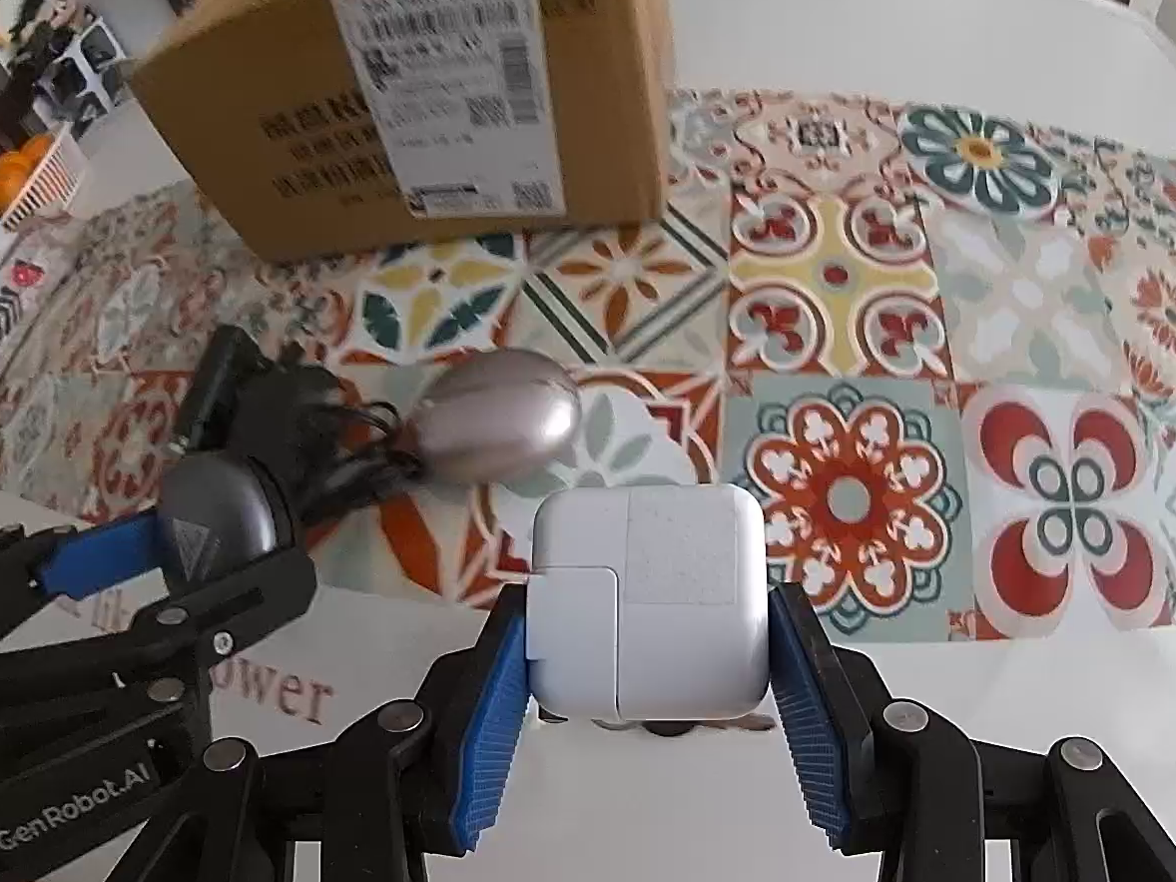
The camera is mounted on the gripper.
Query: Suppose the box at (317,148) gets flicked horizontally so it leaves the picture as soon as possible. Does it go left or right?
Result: left
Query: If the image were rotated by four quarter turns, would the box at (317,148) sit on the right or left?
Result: left
